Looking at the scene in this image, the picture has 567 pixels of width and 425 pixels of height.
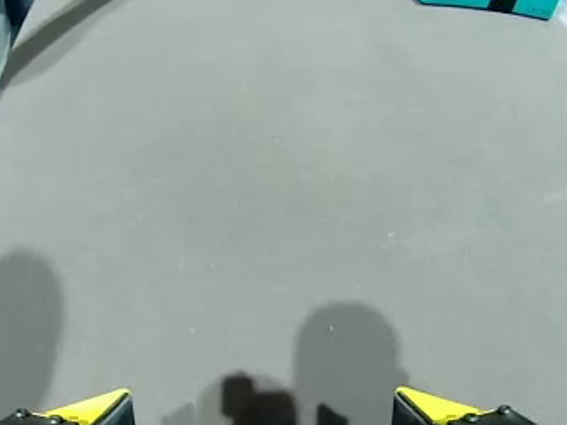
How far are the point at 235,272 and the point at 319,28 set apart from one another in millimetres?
309

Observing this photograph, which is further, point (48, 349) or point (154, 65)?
point (154, 65)

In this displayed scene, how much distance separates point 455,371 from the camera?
0.225m

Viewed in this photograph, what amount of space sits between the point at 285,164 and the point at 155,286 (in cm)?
14.5

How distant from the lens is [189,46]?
383 millimetres

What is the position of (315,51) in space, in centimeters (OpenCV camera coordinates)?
(3.7, -17.9, 37.2)

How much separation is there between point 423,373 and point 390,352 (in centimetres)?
3.0

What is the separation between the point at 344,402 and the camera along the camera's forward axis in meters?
0.219

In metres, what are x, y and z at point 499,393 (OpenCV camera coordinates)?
(0.170, 0.131, 0.215)

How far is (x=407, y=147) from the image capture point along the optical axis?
31.3 centimetres

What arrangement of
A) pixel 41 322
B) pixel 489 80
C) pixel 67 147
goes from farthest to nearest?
pixel 489 80 → pixel 67 147 → pixel 41 322

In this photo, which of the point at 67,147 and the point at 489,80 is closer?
the point at 67,147

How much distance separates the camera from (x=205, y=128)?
324mm

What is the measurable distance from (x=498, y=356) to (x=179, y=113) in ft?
1.157

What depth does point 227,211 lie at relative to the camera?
0.932ft

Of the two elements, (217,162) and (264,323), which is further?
(217,162)

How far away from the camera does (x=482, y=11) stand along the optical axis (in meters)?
0.442

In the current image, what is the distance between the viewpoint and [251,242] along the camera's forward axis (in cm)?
27.2

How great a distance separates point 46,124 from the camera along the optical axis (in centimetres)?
34.1

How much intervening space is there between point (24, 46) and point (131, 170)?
1.283 ft

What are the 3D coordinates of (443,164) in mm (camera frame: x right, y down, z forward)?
(145, -48, 305)

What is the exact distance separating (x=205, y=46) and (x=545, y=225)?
40.3 cm

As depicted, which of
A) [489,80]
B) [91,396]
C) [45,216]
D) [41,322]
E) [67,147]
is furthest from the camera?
[489,80]
